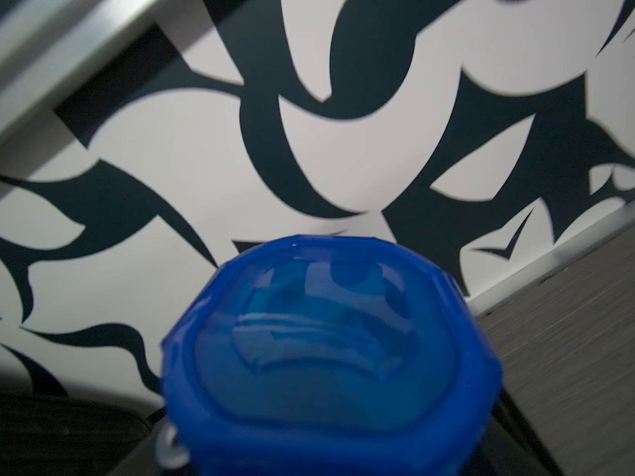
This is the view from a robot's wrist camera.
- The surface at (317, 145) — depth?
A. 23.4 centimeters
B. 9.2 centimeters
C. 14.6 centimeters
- A
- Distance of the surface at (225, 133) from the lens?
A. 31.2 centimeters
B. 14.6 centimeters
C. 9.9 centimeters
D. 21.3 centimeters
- D
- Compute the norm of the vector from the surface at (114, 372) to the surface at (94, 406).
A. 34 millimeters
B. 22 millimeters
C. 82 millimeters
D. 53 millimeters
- A
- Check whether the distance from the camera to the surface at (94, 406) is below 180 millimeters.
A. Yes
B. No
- B
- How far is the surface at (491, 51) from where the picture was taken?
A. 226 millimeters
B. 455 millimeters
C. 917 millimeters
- A
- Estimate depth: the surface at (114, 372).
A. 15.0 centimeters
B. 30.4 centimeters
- B
